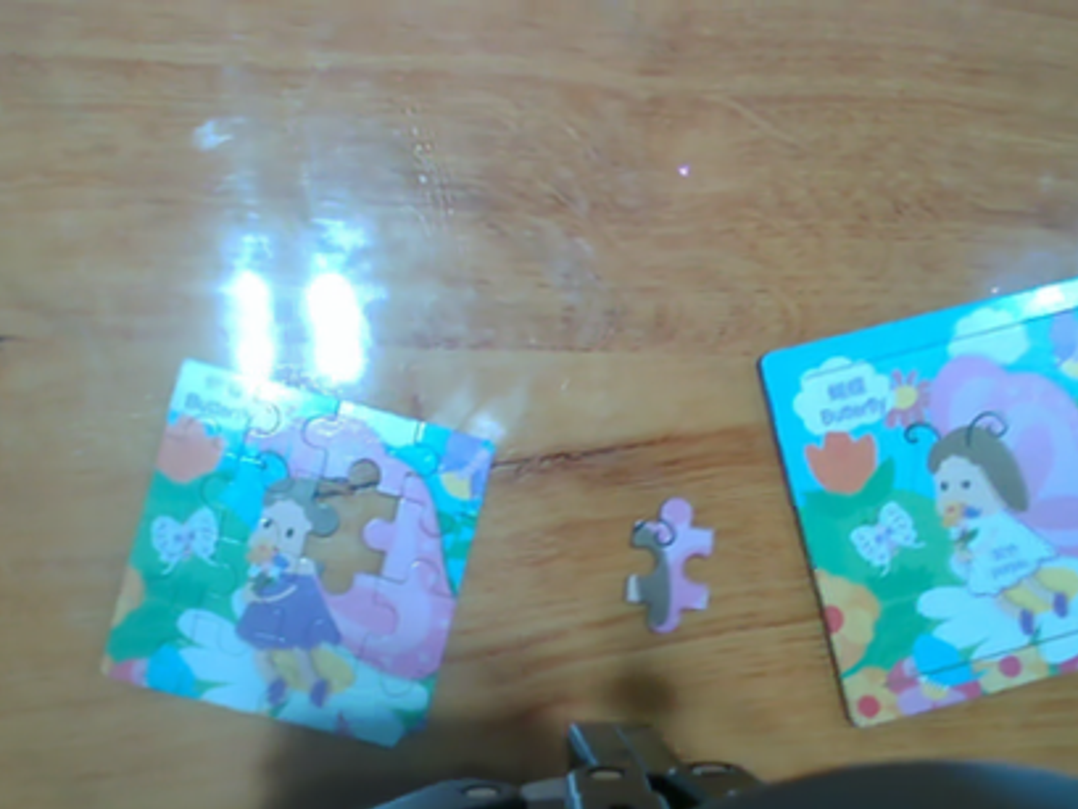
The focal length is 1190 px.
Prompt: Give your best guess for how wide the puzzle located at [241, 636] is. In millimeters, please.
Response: About 121 mm.

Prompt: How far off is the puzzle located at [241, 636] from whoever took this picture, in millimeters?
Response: About 441 mm.

